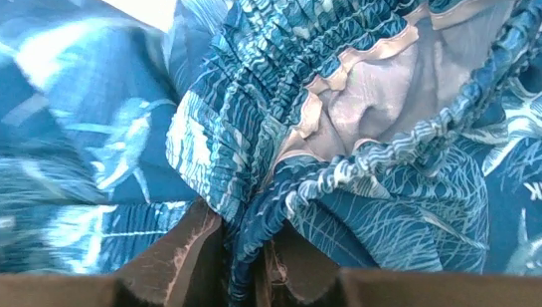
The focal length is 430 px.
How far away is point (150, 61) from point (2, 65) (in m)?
0.081

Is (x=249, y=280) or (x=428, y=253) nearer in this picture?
(x=249, y=280)

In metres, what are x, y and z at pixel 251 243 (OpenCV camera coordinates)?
(-0.005, 0.020, 0.095)

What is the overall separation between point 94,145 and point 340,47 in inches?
4.22

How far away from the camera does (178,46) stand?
0.598 ft

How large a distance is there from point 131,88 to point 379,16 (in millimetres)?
102

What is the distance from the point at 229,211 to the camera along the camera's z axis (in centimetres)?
10.2

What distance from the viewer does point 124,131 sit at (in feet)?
0.569

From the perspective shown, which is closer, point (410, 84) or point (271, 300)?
point (271, 300)

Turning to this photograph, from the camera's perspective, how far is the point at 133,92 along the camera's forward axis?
0.177 meters

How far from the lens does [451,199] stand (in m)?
0.139

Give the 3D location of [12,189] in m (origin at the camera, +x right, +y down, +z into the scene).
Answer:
(-0.120, 0.017, 0.190)

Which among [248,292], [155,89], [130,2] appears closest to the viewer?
[248,292]

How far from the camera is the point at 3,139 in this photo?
195 millimetres

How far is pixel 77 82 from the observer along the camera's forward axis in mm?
181

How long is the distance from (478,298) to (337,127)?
10.8cm

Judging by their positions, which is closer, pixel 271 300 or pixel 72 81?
pixel 271 300

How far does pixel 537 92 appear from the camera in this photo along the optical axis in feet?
0.481

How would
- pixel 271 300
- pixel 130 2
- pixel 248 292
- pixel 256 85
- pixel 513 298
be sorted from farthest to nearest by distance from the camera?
1. pixel 130 2
2. pixel 256 85
3. pixel 248 292
4. pixel 271 300
5. pixel 513 298

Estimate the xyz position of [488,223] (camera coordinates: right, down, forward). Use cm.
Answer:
(7.0, 2.3, 14.2)

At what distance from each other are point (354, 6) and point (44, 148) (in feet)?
0.495

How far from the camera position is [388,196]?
0.135 metres

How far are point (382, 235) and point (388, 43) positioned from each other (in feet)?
0.197
